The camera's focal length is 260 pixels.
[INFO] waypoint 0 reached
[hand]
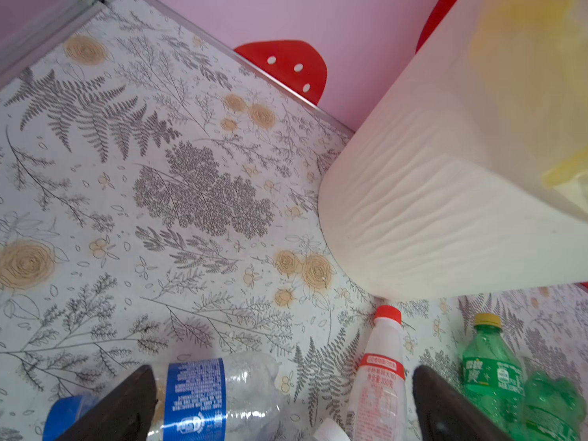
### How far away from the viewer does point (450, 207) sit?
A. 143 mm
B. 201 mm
B. 201 mm

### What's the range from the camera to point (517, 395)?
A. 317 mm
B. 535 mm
A. 317 mm

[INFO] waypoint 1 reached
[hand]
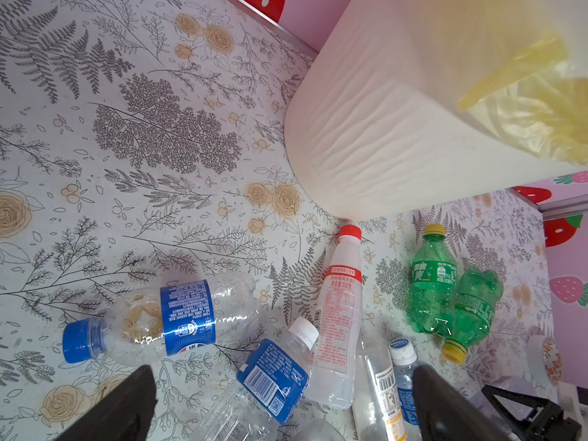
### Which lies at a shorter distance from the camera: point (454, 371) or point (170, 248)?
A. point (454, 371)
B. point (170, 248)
B. point (170, 248)

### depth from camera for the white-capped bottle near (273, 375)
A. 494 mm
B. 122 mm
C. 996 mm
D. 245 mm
D. 245 mm

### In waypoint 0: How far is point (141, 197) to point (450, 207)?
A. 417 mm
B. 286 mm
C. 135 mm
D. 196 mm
B. 286 mm

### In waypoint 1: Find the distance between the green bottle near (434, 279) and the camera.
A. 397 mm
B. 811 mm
A. 397 mm

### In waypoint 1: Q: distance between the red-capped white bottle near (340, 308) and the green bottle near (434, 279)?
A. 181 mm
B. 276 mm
A. 181 mm

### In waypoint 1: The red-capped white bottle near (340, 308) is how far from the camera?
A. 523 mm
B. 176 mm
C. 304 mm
C. 304 mm

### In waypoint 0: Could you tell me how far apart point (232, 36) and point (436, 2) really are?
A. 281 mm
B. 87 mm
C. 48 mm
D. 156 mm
A. 281 mm

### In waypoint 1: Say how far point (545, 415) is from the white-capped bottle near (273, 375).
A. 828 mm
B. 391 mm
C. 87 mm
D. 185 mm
B. 391 mm

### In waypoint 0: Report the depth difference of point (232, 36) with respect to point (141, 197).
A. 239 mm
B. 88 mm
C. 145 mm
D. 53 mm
C. 145 mm

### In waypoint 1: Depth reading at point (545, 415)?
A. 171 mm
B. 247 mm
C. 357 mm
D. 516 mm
C. 357 mm

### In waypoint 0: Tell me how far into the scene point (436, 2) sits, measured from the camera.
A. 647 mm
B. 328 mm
B. 328 mm

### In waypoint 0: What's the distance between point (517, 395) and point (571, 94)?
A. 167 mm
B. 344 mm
B. 344 mm

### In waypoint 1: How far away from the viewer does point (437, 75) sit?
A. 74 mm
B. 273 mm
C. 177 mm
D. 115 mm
C. 177 mm

